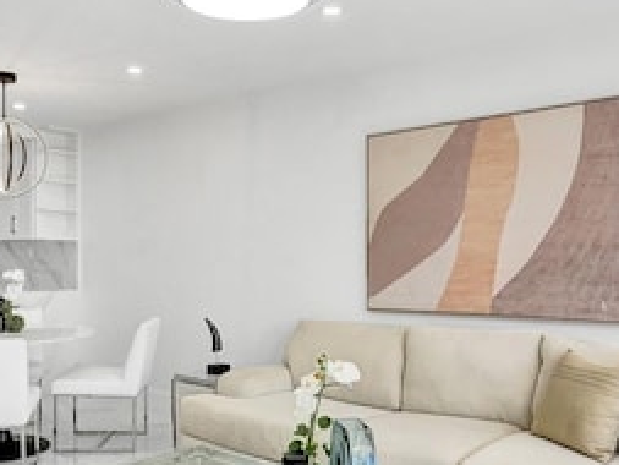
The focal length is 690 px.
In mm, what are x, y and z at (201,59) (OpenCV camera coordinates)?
(-638, -1005, 4050)

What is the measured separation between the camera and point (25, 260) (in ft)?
22.6

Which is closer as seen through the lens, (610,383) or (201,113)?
(610,383)

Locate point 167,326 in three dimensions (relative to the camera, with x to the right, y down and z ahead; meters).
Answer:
(-1.13, 0.75, 5.41)

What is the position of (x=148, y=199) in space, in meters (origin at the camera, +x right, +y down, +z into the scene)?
(-1.33, -0.27, 5.62)

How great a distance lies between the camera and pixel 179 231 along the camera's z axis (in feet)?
17.5

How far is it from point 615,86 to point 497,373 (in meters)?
1.46

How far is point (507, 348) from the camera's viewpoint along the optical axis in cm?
338

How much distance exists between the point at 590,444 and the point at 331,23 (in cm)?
220

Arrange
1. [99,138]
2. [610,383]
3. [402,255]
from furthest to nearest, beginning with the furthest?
[99,138] > [402,255] > [610,383]

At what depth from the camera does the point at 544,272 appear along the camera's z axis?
11.4 feet

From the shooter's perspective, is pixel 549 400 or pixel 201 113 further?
pixel 201 113

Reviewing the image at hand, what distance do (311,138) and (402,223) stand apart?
0.90 metres

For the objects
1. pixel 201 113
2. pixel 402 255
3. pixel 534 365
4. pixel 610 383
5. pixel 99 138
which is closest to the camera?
pixel 610 383

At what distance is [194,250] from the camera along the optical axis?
5220mm

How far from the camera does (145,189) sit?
5637 mm

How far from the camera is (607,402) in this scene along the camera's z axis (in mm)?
2711

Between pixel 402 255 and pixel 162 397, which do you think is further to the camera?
pixel 162 397

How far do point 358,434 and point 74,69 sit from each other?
123 inches

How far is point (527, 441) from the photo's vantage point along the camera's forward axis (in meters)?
2.87

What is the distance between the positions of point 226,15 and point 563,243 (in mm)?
2080

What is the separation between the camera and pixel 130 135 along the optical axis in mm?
5773

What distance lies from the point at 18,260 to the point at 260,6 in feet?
18.7
